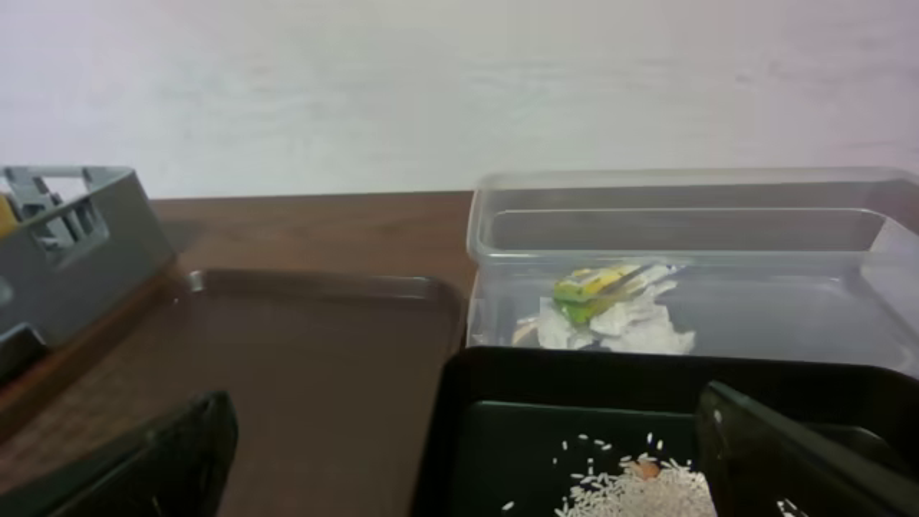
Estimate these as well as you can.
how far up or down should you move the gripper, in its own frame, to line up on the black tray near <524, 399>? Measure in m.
down 0.142
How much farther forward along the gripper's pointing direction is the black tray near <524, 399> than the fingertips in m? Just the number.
0.168
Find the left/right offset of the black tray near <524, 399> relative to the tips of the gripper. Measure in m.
right 0.045
